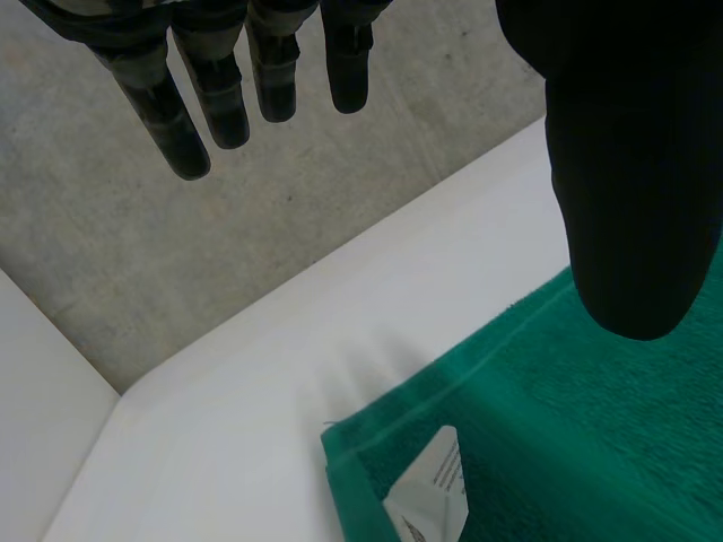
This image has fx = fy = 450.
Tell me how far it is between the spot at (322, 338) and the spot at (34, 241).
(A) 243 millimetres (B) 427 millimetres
(B) 427 millimetres
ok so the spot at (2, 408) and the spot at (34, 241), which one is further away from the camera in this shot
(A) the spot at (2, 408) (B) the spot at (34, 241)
(B) the spot at (34, 241)
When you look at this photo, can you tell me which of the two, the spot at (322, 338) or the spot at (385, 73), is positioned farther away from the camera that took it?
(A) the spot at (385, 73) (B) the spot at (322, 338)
(A) the spot at (385, 73)
